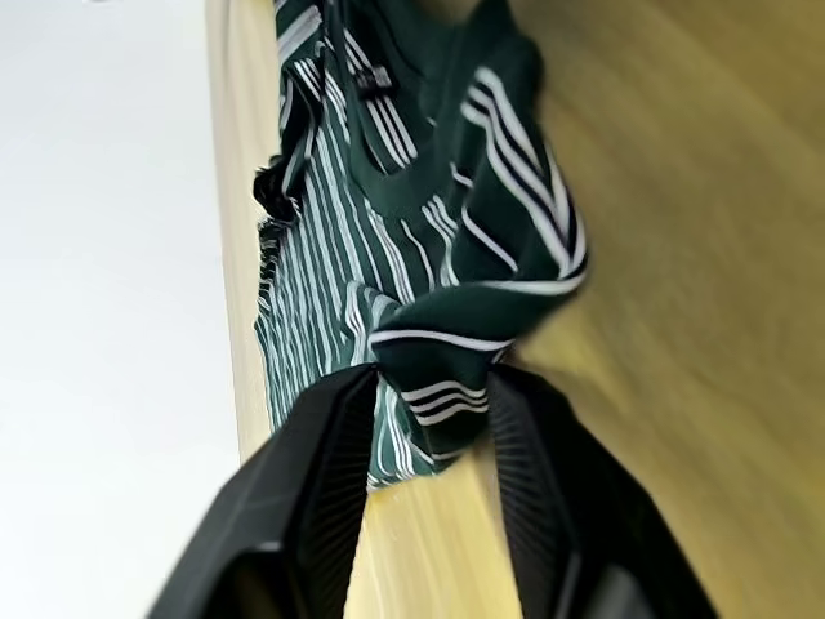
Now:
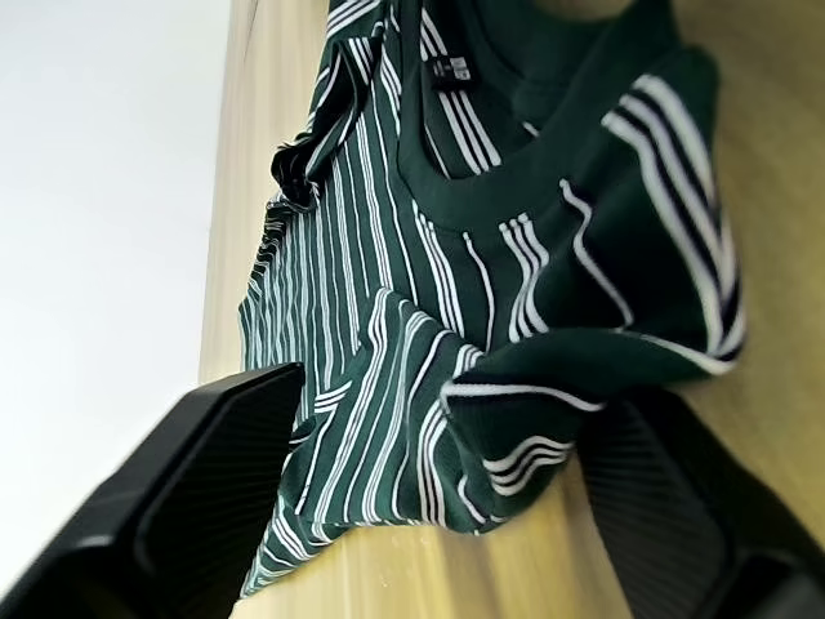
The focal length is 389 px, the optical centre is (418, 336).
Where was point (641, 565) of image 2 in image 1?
on the gripper
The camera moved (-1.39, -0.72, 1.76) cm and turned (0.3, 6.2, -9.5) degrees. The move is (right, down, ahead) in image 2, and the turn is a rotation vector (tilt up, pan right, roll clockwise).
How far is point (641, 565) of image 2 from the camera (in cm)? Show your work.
In image 1: it moves with the camera, so can't triangulate
Depth ≈ 6.2 cm
